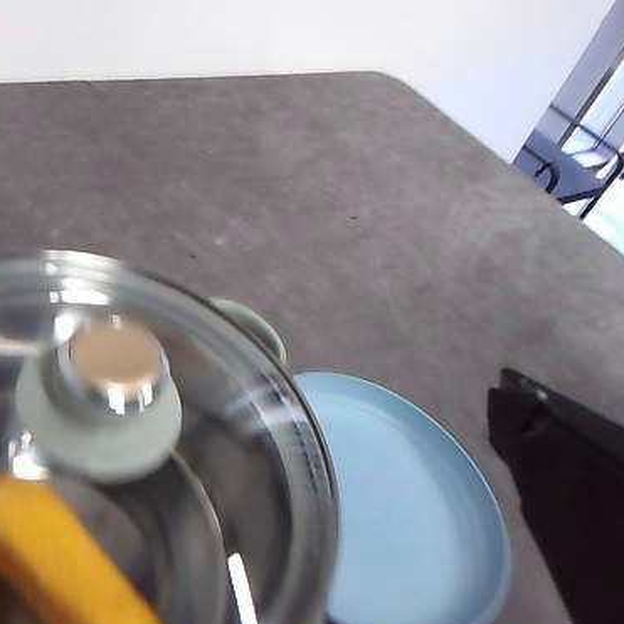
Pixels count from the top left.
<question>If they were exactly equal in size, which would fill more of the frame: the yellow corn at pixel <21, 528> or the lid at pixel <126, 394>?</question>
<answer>The yellow corn</answer>
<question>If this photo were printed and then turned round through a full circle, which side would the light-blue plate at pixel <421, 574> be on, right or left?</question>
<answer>Right</answer>
